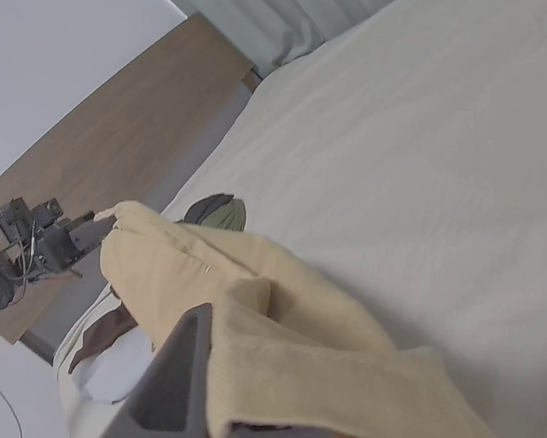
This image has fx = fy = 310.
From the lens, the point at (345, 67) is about 0.83 m away.
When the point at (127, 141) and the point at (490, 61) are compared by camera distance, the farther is the point at (127, 141).
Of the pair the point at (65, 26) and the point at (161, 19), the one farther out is the point at (161, 19).
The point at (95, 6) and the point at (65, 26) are 0.18 m apart.
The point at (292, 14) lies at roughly 1.14 m from the camera.
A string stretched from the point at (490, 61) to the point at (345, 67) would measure 0.49 m.
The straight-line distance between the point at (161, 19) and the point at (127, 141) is 0.68 m.
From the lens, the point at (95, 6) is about 1.00 m away.
